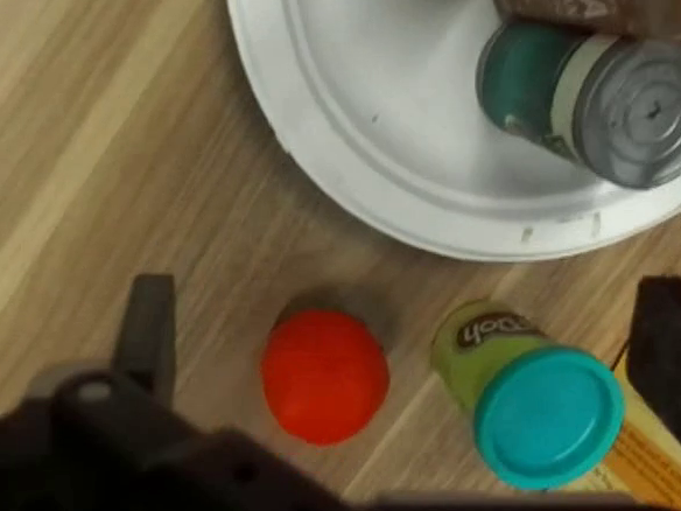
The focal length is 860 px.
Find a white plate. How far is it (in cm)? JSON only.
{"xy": [363, 11], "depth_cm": 27.7}
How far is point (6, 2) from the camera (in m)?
0.256
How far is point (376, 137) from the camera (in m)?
0.285
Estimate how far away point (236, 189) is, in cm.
28.9
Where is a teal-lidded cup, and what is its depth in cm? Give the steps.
Location: (534, 387)
Opposite edges: (485, 460), (550, 340)
Apparent span = √((550 − 485)² + (460 − 340)²) = 136 px
Actual span ≈ 4.4 cm
Depth = focal length × actual span / apparent span = 860 × 4.4 / 136 = 27.8 cm
